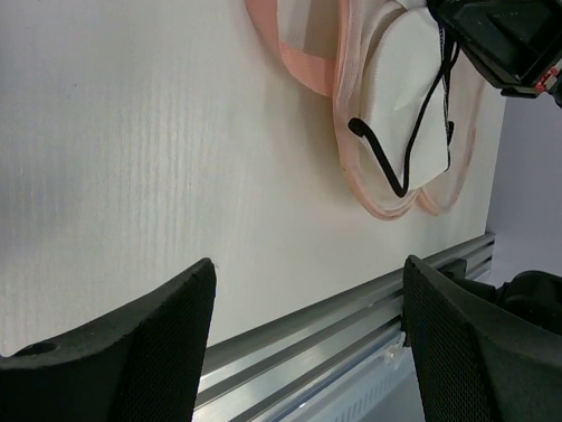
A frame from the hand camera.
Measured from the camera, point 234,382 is 27 centimeters away.
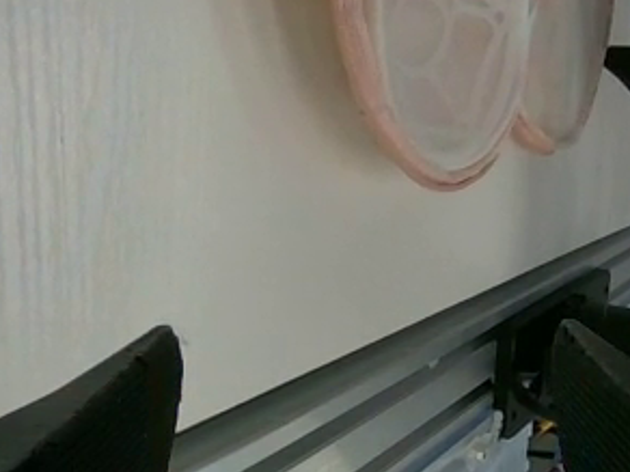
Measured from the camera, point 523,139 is 46 centimeters away.
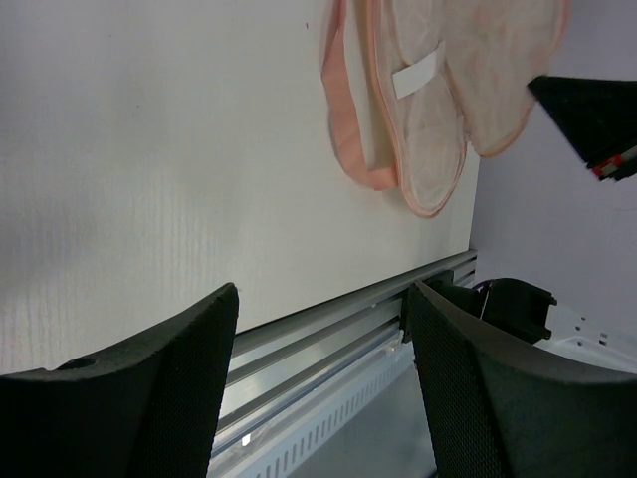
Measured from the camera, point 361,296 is 40 centimeters away.
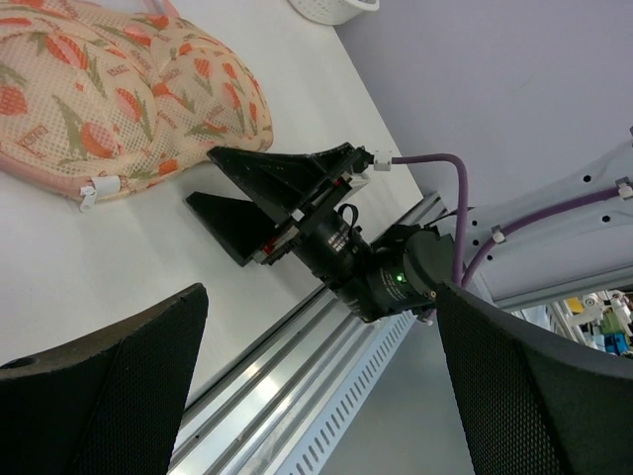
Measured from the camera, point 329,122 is 63 centimeters away.
